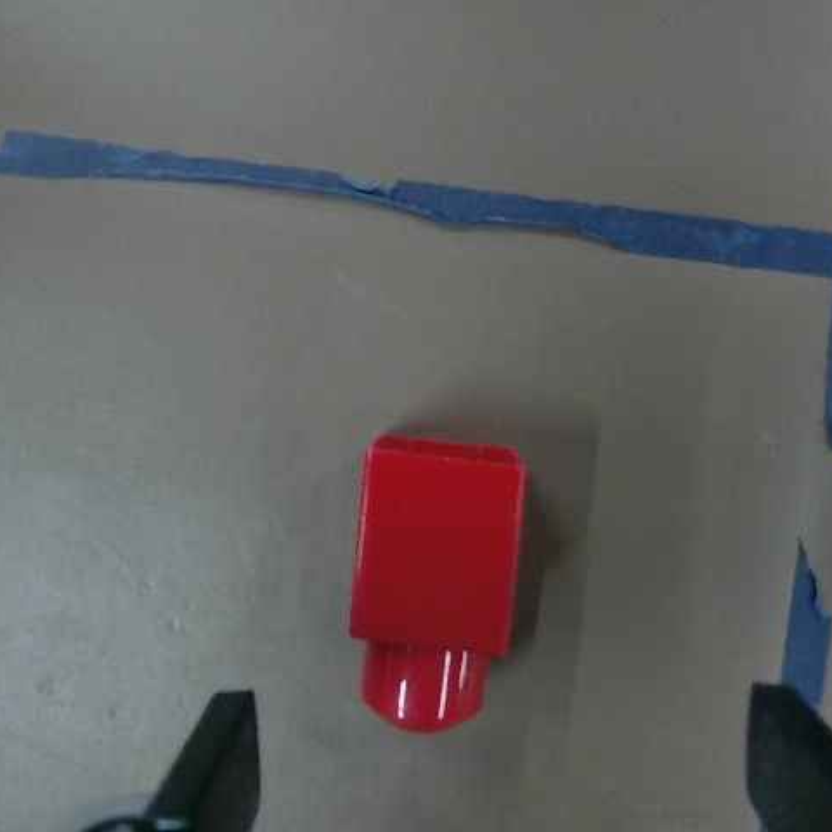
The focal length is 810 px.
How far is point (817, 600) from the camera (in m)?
0.18
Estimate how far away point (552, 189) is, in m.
0.18
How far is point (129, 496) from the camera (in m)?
0.19
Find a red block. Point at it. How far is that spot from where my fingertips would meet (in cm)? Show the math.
Where the fingertips would meet: pixel (497, 706), depth ~ 16.0 cm
Red block: pixel (432, 597), depth ~ 15.4 cm
Forward = object depth - fingertip depth = 15.4 - 16.0 = -0.6 cm
Right of the fingertips ~ -1.3 cm
Down from the fingertips ~ -2.3 cm
Distance = sqrt(forward**2 + right**2 + down**2) = sqrt((-0.6)**2 + (-1.3)**2 + (-2.3)**2) = 2.7 cm
